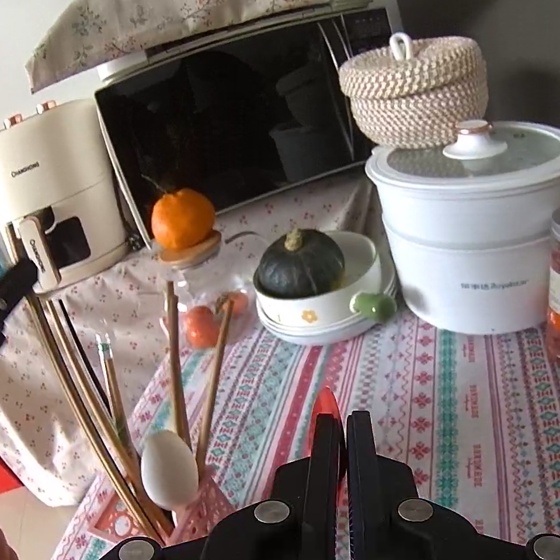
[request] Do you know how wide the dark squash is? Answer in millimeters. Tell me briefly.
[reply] Approximately 99 mm.
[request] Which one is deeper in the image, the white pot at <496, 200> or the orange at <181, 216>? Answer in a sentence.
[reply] The more distant is the orange.
